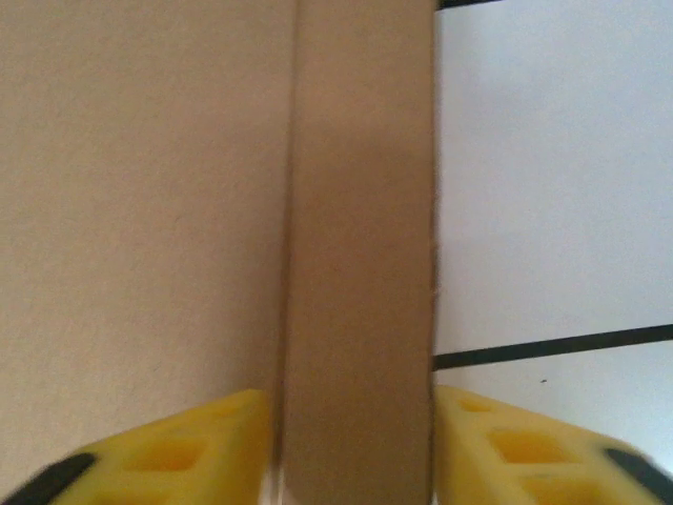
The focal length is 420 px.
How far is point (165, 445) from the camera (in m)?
0.071
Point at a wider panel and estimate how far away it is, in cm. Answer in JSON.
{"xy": [137, 210], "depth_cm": 11.5}
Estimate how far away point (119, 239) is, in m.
0.114
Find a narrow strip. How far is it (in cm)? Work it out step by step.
Position in the image: (358, 263)
Endpoints: (290, 250), (434, 253)
Size in pixels = √((434 − 290)² + (253 − 250)²) = 144 px
Actual size ≈ 3.7 cm
Distance from the camera = focal length × actual size / size in pixels = 420 × 3.7 / 144 = 10.8 cm
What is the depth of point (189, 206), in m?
0.114
